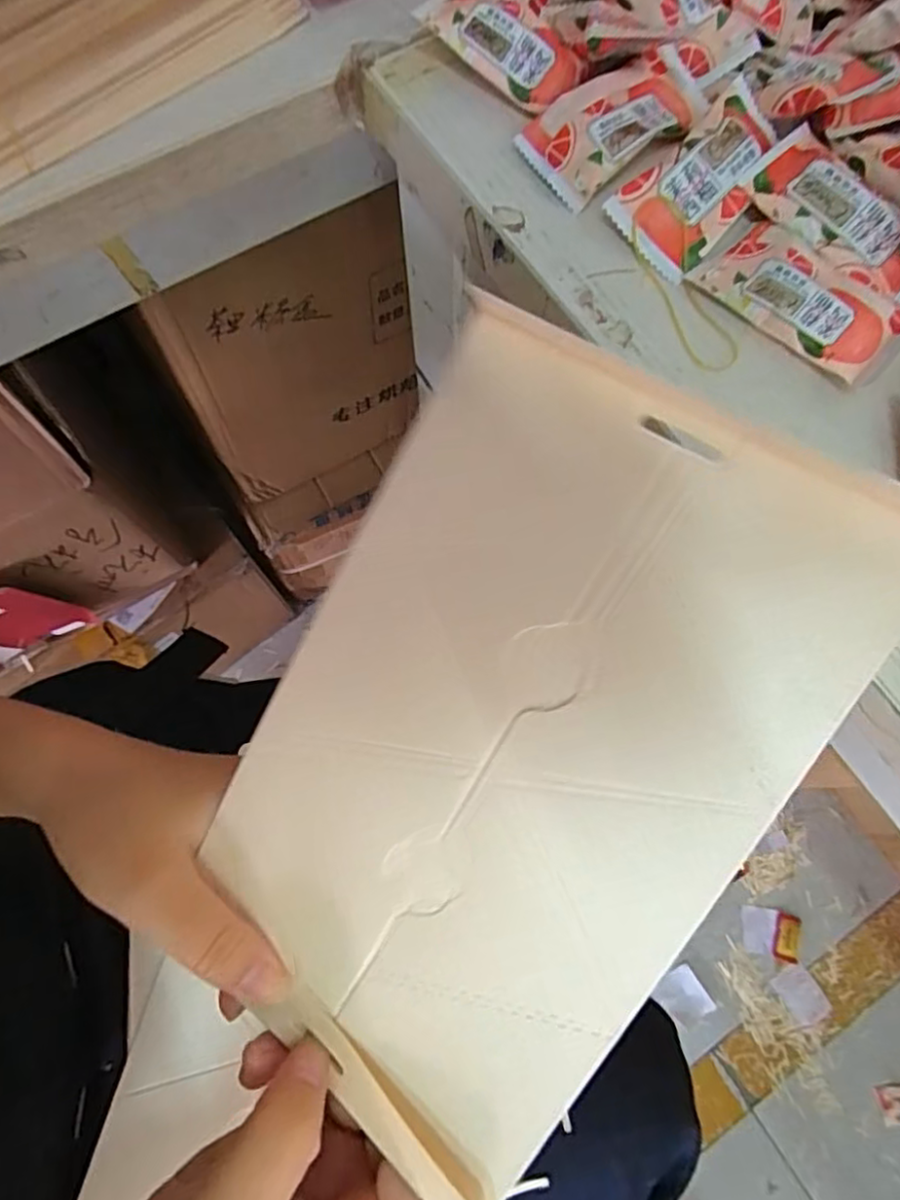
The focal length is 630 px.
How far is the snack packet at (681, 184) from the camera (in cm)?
23.6
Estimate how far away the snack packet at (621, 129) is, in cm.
24.2
